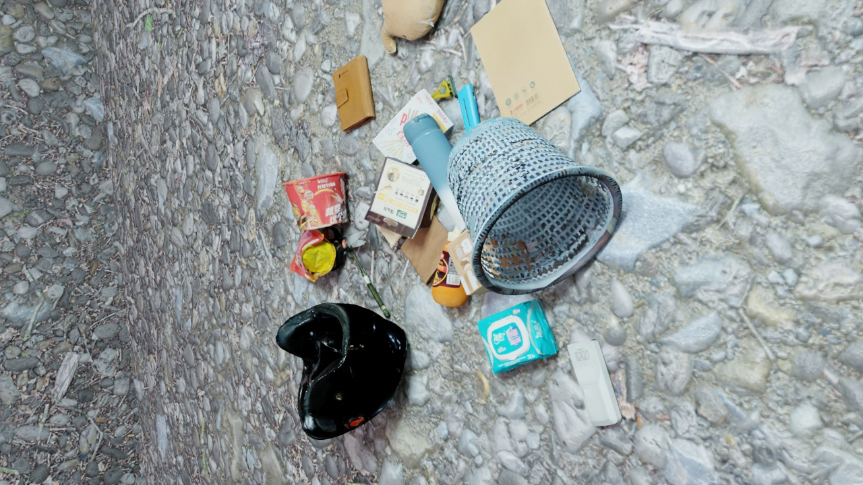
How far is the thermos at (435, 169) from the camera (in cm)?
106.0
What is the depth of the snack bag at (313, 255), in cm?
141.3
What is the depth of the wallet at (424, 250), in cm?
116.5
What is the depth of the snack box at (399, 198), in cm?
114.1
